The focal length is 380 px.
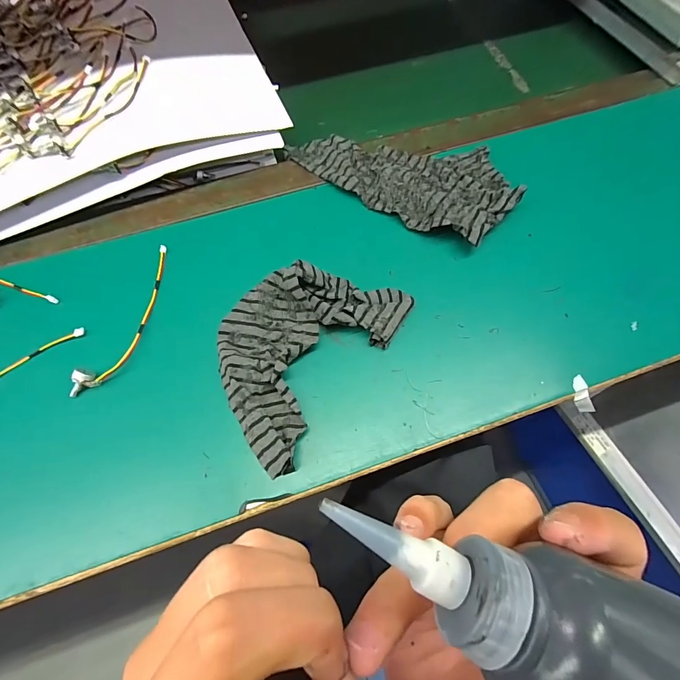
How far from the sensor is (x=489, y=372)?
0.330m

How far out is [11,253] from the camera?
388 millimetres

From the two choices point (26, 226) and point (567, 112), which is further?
point (567, 112)

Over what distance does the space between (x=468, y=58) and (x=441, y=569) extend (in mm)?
638

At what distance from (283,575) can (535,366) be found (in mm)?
296

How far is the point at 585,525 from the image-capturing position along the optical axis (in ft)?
0.386

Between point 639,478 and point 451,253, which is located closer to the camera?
point 451,253

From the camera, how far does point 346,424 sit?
1.017 ft

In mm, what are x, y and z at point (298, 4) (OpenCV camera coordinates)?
(-65, -529, 591)

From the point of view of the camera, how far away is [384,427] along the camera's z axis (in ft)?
1.017

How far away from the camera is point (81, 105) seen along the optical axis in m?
0.386

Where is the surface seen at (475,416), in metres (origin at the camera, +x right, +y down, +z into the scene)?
(0.114, 0.064, 0.315)

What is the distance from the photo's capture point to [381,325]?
32.9 cm

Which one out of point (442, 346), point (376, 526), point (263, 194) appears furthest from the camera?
point (263, 194)

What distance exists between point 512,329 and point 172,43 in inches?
19.00

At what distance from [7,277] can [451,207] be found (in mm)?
456

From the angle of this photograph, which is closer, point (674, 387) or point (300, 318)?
point (300, 318)

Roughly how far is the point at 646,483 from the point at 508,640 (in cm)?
74.5

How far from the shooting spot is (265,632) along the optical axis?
0.092 meters

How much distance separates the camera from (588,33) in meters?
0.573

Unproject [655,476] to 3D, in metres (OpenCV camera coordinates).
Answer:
(0.538, 0.234, 0.641)

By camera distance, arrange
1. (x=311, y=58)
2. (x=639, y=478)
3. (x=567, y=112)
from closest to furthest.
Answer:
(x=567, y=112) → (x=311, y=58) → (x=639, y=478)

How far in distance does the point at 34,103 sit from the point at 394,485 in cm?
52.9
